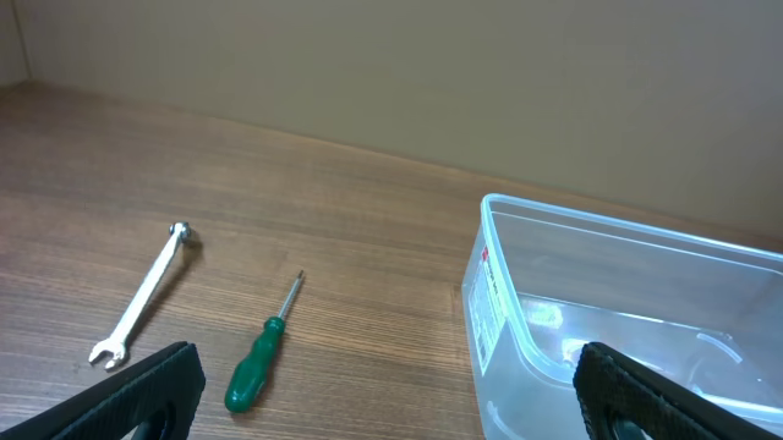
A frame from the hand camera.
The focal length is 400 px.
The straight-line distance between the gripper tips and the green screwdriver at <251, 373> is 18.7 cm.
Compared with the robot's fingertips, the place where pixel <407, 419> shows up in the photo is lower.
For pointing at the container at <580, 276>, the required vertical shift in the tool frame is down.
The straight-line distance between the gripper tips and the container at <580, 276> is 33.5 cm.
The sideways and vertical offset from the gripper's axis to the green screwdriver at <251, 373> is 8.8 cm to the left and 12.3 cm down.
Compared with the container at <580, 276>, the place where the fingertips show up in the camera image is lower.
